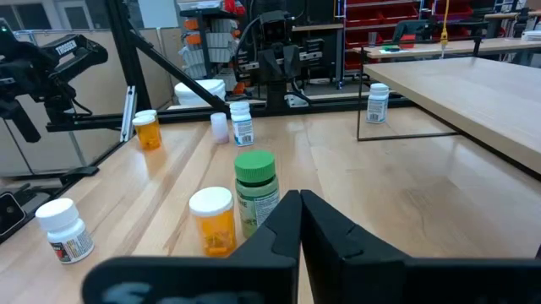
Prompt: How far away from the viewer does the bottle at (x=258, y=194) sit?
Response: 10.8 inches

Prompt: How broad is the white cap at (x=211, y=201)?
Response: 1.7 inches

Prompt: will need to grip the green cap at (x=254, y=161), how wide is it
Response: 1.5 inches

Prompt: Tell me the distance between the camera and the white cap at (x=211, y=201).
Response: 11.1 inches

